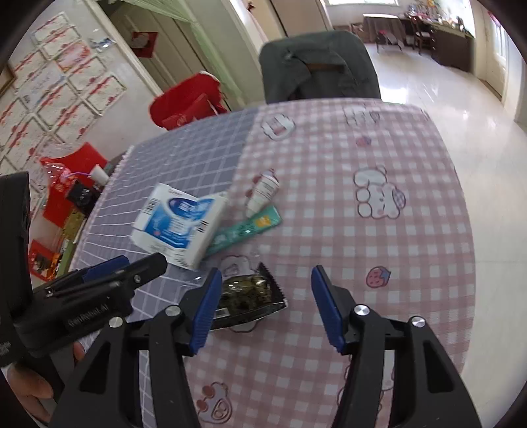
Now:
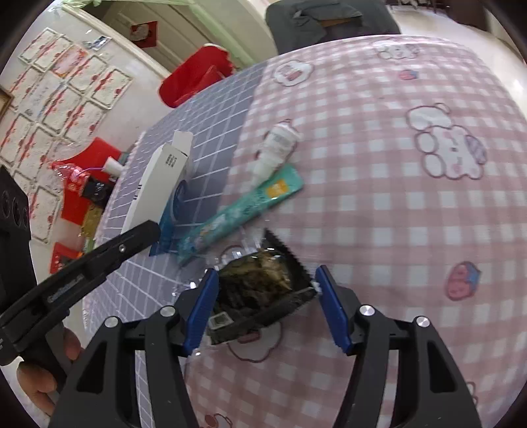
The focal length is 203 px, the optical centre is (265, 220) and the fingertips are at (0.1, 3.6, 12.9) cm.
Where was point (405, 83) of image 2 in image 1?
[359, 149]
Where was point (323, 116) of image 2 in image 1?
[297, 170]
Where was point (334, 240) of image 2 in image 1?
[297, 253]
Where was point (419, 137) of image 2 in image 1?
[359, 192]
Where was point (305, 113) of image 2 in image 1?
[284, 166]
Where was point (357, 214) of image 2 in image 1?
[312, 238]
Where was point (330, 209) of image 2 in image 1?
[295, 234]
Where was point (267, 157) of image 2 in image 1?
[258, 198]
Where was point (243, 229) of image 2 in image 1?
[237, 245]
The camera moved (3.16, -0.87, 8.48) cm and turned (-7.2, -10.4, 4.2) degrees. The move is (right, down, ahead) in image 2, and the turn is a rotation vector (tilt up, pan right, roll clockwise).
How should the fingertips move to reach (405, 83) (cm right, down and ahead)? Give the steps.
In image 1: (359, 149)
Lens distortion: too large to triangulate
Estimated depth ≈ 12.9 cm
Right of the camera ≈ 14.0 cm
Down from the camera ≈ -13.6 cm
From the fingertips = (right, down, depth) - fingertips = (14.0, -13.6, 12.9) - (0.1, 3.6, 12.9) = (13.9, -17.2, 0.0) cm
Between the fingers? no
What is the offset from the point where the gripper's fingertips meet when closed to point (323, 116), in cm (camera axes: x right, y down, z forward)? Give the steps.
In image 1: (297, 170)
Lens distortion: too large to triangulate
Estimated depth ≈ 17.1 cm
Right of the camera ≈ 5.7 cm
Down from the camera ≈ -10.1 cm
From the fingertips = (right, down, depth) - fingertips = (5.7, -10.1, 17.1) - (0.1, 3.6, 12.9) = (5.6, -13.7, 4.2) cm
Between the fingers? no
